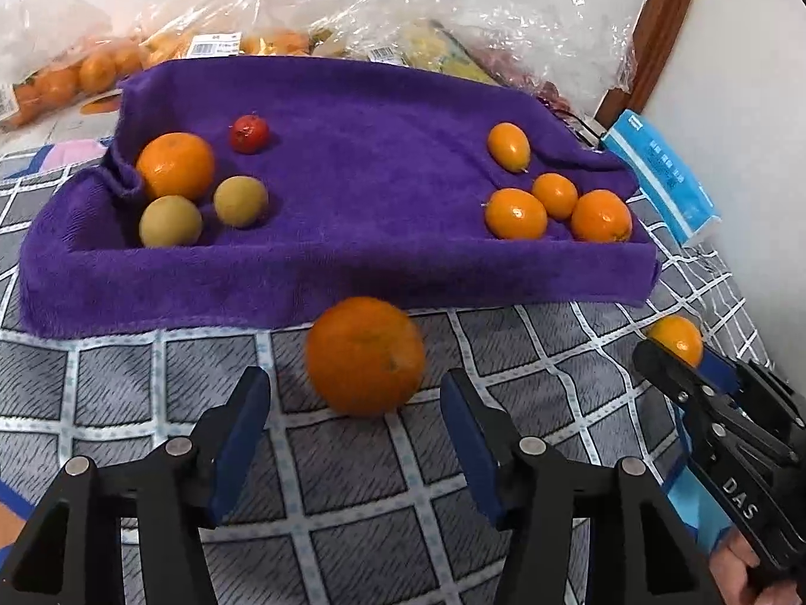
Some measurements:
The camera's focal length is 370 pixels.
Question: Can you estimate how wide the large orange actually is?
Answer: Around 4.0 cm.

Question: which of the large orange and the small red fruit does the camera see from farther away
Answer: The small red fruit.

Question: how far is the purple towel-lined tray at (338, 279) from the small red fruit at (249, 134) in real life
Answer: Around 12.0 cm.

